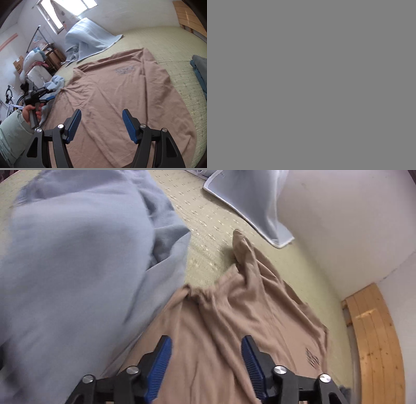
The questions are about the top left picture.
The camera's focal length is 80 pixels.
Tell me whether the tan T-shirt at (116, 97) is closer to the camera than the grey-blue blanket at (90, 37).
yep
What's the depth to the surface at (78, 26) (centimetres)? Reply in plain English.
From the viewpoint of this photo, the surface at (78, 26) is 72.0 cm away.
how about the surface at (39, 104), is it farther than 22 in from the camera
nope
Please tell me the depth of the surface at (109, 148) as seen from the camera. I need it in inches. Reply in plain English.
The camera sees the surface at (109, 148) at a depth of 6.2 in.
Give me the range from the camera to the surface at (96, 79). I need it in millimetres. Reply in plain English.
In this image, the depth of the surface at (96, 79) is roughly 374 mm.
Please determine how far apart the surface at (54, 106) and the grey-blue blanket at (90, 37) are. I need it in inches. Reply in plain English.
distance from the surface at (54, 106) to the grey-blue blanket at (90, 37) is roughly 27.5 in
